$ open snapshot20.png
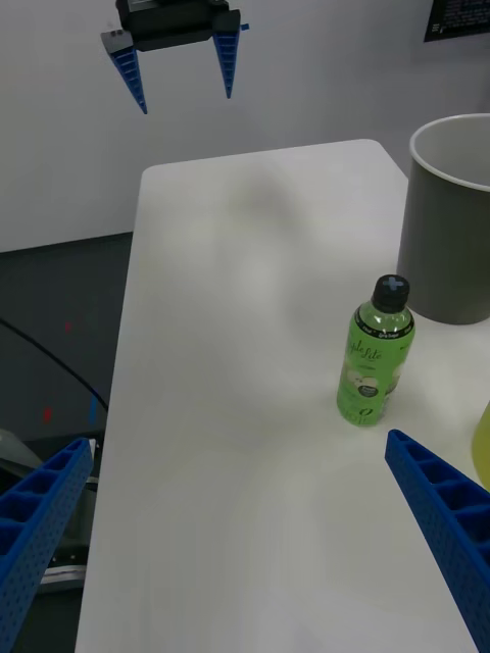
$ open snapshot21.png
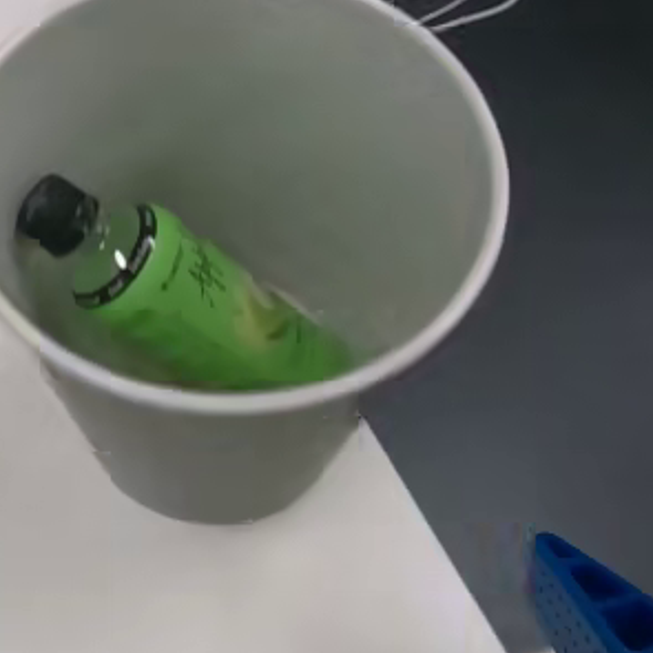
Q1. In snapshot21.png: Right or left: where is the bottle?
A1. Left.

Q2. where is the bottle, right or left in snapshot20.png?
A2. Right.

